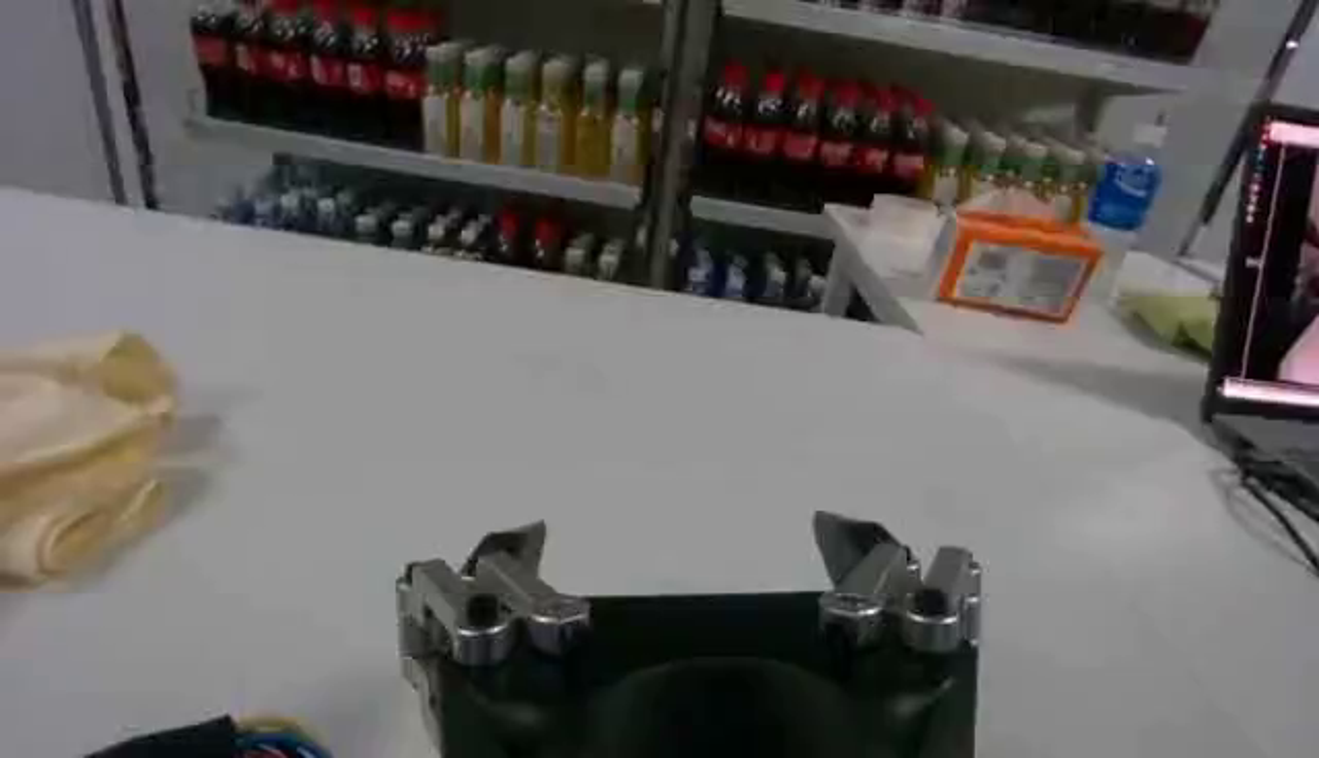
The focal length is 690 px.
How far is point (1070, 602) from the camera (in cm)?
33.2
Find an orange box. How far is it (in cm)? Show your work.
Location: (1015, 262)
Edge pixels: (935, 251), (1092, 278)
Size in pixels = √((1092 - 935)² + (278 - 251)²) = 159 px
Actual size ≈ 16.0 cm
Distance from the camera = focal length · actual size / size in pixels = 690 · 16.0 / 159 = 69.4 cm
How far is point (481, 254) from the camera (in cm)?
139.4
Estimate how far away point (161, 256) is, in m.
0.53
